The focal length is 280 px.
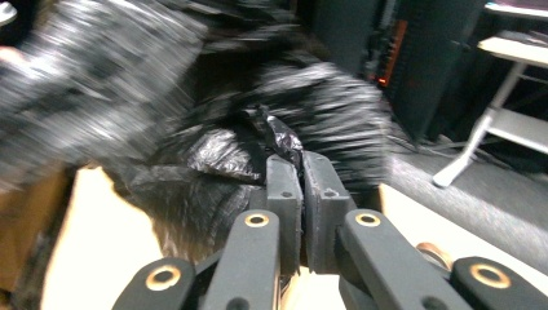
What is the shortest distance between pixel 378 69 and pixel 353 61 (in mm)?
520

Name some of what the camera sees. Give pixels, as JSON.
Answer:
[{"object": "bag", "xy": [274, 138]}]

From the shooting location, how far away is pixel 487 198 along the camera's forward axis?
1.510 metres

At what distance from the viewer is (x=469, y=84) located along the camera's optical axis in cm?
175.1

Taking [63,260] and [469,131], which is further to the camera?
[469,131]

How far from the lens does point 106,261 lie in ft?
1.024

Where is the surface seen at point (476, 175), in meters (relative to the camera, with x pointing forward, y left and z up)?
(1.682, -1.223, -0.122)

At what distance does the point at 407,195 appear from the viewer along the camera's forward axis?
147.7 cm

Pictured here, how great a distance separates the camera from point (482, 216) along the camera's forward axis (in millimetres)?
1388

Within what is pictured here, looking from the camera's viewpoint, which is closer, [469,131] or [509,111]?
[509,111]

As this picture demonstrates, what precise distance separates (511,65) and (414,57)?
493 mm

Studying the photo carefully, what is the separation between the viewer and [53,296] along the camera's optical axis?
10.91 inches

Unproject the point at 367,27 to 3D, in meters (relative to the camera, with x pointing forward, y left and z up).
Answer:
(1.447, -0.488, 0.658)

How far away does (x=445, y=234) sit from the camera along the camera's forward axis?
39.7cm

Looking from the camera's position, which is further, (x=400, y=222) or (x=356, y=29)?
(x=356, y=29)

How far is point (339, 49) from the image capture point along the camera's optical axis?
154.3 centimetres

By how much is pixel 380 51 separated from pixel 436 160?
2.696ft

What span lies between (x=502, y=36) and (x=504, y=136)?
22.07 inches
